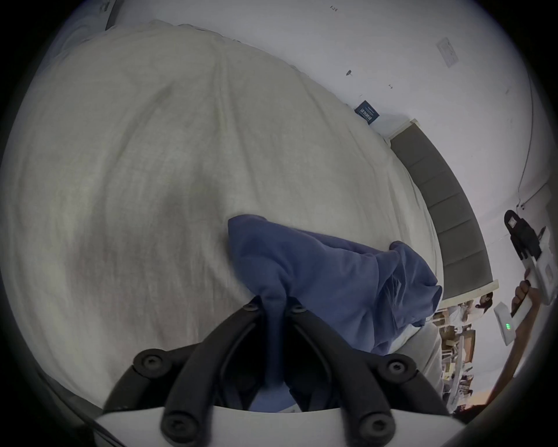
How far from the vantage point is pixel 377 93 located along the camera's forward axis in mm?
734

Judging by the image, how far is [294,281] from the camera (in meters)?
0.127

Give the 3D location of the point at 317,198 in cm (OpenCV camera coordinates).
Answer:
(4.5, -3.1, 19.2)

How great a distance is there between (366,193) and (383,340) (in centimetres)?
25.9

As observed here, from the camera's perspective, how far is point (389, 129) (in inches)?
37.70

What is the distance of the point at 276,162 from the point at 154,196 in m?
0.125

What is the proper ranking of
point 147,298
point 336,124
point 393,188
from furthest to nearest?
point 393,188, point 336,124, point 147,298

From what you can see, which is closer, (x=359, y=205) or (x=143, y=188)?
(x=143, y=188)

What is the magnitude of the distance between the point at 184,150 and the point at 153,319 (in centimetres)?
13.0

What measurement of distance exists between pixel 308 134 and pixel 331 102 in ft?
1.406

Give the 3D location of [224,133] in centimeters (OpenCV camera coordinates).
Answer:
(-5.7, -9.3, 14.8)

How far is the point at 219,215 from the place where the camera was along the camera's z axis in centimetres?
11.9

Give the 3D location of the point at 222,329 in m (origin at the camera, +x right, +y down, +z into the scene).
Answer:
(-0.027, 0.050, 0.065)

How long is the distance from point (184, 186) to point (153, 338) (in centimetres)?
10.7

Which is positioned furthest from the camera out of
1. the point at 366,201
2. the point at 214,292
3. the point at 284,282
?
the point at 366,201

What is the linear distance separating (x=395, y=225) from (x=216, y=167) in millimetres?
404

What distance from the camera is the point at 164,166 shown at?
4.07 inches

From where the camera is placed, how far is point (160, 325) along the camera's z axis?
0.070 m

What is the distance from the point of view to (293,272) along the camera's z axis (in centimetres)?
12.7

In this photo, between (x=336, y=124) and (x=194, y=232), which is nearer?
(x=194, y=232)

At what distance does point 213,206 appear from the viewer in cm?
11.8

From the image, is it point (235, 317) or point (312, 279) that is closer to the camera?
point (235, 317)

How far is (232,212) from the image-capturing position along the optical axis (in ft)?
0.410
